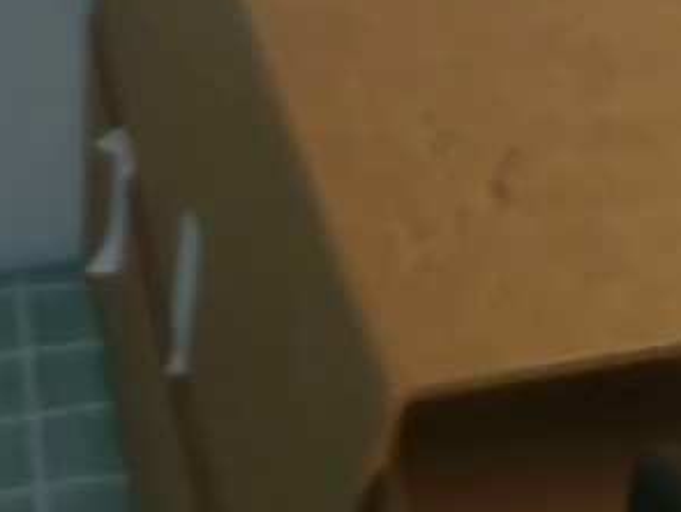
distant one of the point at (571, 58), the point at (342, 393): the point at (571, 58)
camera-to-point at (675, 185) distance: 29.6 cm
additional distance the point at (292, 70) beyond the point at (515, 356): 6.0 cm
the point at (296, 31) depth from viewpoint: 32.8 cm
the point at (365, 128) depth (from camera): 30.2 cm
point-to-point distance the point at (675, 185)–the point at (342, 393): 8.1 cm
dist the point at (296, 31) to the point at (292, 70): 1.6 cm
